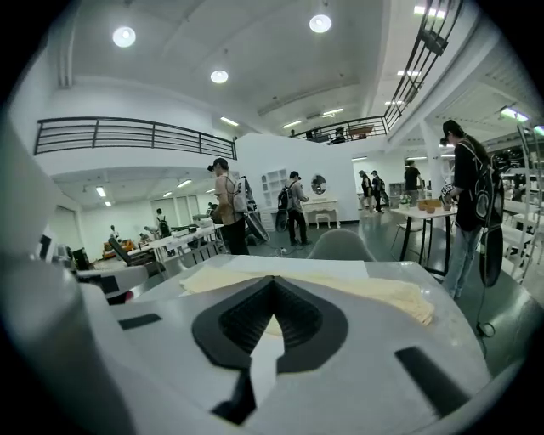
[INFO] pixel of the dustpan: Not in frame.
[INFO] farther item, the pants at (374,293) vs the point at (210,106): The point at (210,106).
